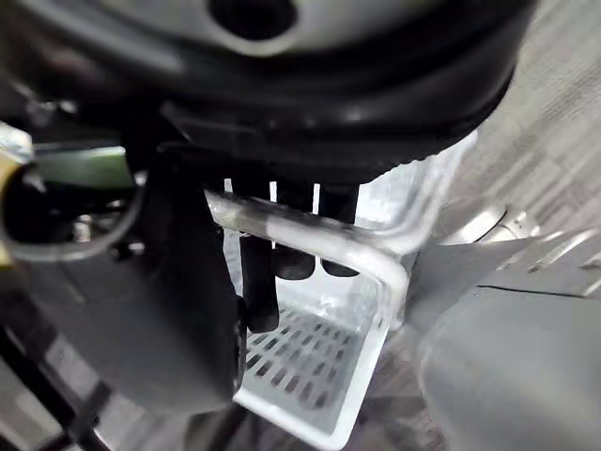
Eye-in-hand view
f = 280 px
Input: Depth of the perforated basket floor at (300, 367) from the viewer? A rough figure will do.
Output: 31 centimetres
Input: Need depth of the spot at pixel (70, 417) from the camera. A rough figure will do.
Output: 74 centimetres
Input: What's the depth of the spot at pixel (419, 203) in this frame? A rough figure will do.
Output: 11 centimetres
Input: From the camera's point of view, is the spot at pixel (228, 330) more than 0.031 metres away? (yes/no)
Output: Yes
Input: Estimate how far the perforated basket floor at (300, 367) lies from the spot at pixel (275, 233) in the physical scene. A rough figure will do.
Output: 27 centimetres
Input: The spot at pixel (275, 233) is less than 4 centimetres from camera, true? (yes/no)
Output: No
